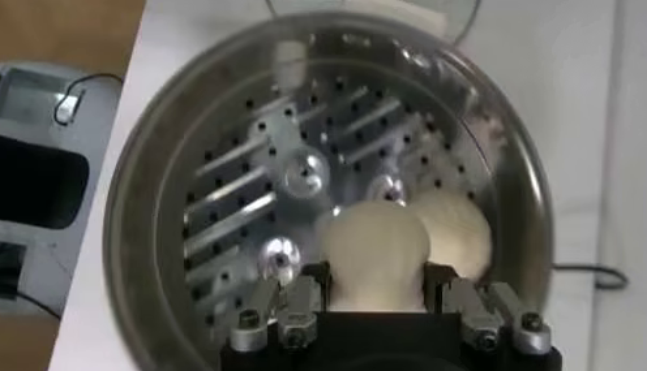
- How far does the surface at (95, 349) lie from the point of view of this shot? A rough figure will do. Don't use digits.
- Forty-seven centimetres.
- Identify whichever of the surface at (201, 169) and the surface at (510, 30) lies farther from the camera.
- The surface at (510, 30).
- How far into the scene is the surface at (174, 322), counting from the camera? A rough figure will do. Don't use digits.
- Thirty-two centimetres.
- How far does the camera sit from the surface at (112, 116)? A rough figure will do. Don't use digits.
- One hundred centimetres.
- How distant is the surface at (112, 116) from the surface at (586, 175)? A rough figure will do. Don't use digits.
- Ninety-five centimetres.
- How far is the surface at (59, 74) from where the picture was taken? A rough figure will do. Don't use digits.
- One hundred one centimetres.
- Depth estimate for the surface at (586, 175), please. A rough figure will do. Don't use digits.
- Fifty centimetres.
